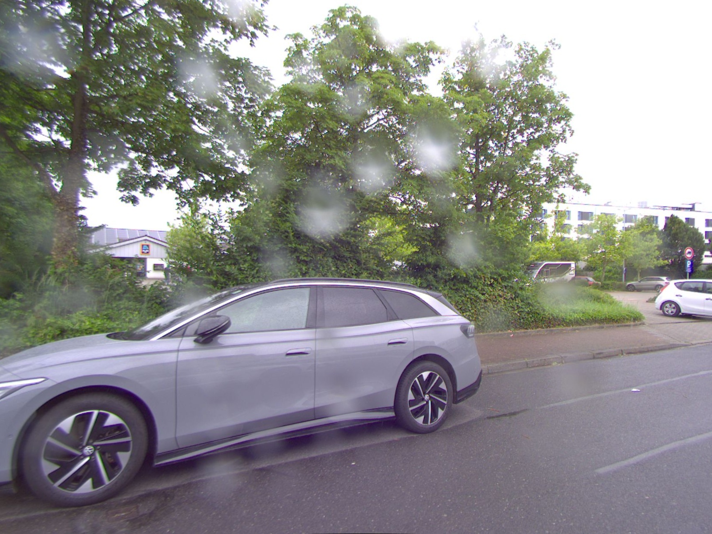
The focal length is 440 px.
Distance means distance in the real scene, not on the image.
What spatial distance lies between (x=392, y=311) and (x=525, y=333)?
24.6 ft

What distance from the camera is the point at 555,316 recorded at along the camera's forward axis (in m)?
12.2

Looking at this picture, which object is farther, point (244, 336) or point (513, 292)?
point (513, 292)

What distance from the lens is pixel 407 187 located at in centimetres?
922

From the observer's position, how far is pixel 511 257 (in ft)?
40.8

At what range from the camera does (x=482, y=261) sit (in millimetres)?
11007

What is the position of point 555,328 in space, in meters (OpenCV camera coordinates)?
(5.38, 1.59, 11.69)

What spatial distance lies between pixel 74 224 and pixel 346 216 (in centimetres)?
646

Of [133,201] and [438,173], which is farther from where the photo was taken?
[133,201]

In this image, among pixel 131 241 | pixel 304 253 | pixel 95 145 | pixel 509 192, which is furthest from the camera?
pixel 131 241

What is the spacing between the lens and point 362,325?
4.21 meters

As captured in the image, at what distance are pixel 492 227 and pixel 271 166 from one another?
5.67 meters

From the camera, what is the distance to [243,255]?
8122mm

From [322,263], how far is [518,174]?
934 cm

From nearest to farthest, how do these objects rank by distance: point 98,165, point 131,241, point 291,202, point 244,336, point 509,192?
point 244,336 < point 291,202 < point 98,165 < point 509,192 < point 131,241

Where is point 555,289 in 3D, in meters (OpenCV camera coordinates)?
(6.80, 0.73, 14.80)

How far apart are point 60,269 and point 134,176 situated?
4447mm

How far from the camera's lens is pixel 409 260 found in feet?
38.5

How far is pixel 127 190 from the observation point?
1224 centimetres

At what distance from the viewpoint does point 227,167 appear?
387 inches

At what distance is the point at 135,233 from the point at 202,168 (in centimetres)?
5927

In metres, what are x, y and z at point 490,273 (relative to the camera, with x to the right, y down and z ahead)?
(3.57, 0.18, 11.55)

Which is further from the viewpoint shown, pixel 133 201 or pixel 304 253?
pixel 133 201
